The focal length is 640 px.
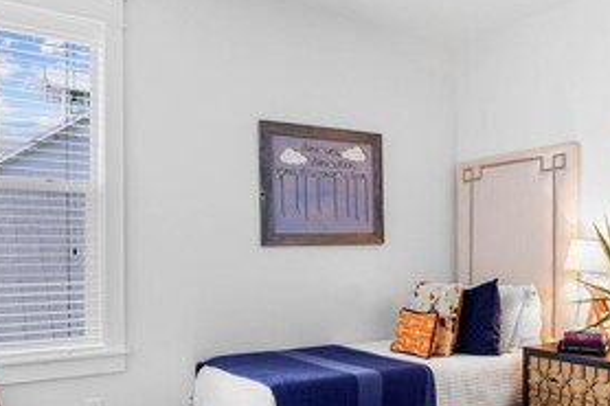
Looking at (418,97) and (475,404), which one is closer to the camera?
(475,404)

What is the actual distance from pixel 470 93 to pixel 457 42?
381 millimetres

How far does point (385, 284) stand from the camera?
4.22m

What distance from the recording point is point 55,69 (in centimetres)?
346

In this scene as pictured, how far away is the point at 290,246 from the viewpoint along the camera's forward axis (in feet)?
12.9

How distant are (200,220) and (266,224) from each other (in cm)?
38

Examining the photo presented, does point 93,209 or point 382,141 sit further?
point 382,141

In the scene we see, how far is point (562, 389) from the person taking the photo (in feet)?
9.56

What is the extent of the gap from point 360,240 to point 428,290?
0.65m

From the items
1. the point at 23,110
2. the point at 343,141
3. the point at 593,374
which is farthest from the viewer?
the point at 343,141

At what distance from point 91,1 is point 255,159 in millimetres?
1107

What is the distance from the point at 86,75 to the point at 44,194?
0.63m

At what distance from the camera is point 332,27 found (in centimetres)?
416

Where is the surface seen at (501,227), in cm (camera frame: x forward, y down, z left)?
(406, 16, -131)

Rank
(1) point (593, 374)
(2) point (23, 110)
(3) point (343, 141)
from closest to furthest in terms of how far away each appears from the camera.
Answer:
(1) point (593, 374) < (2) point (23, 110) < (3) point (343, 141)

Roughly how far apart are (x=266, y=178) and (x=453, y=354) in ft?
4.88

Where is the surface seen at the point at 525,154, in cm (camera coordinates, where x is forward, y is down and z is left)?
(392, -31, -142)

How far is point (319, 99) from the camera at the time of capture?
4087 mm

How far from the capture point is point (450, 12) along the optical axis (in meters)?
4.01

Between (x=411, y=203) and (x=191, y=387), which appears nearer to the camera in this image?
(x=191, y=387)

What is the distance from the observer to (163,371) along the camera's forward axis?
11.6 ft

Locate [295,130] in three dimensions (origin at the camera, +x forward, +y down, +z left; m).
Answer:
(3.96, -0.42, 0.03)

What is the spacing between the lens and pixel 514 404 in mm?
3194
